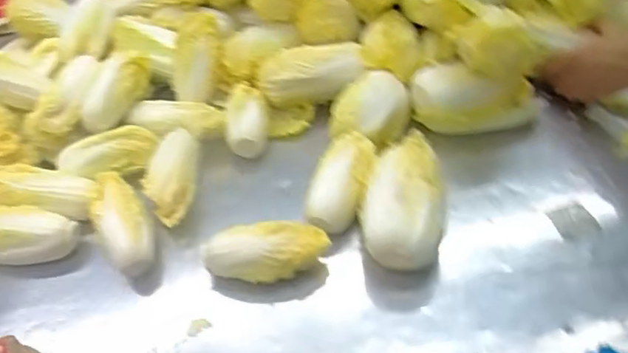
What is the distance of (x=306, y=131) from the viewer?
2.230 feet

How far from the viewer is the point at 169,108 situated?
0.661m

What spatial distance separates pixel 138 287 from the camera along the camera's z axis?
0.541 metres

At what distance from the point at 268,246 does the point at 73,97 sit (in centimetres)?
32.3

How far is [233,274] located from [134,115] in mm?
258

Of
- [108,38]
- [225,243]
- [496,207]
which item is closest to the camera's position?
[225,243]

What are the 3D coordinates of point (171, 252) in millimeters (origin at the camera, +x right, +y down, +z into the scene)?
(-143, 76, 559)

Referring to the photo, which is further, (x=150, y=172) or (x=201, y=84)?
(x=201, y=84)

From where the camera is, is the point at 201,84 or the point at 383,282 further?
the point at 201,84

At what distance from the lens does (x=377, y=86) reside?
0.645 m

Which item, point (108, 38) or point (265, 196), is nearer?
point (265, 196)

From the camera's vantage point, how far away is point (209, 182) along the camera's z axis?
63.1 cm

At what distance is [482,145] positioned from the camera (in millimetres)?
638

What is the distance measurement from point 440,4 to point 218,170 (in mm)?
316

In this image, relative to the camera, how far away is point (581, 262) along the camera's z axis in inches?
20.87

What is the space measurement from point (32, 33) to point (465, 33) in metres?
0.569

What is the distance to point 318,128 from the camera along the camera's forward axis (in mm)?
678

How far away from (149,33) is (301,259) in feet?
1.318

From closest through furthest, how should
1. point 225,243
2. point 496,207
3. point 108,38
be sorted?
1. point 225,243
2. point 496,207
3. point 108,38

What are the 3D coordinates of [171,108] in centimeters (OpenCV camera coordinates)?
(-17.0, -8.1, 66.2)

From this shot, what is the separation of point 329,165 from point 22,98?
1.228 ft

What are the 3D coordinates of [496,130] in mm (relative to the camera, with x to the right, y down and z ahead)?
(215, -54, 651)

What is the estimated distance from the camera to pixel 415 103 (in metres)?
0.658
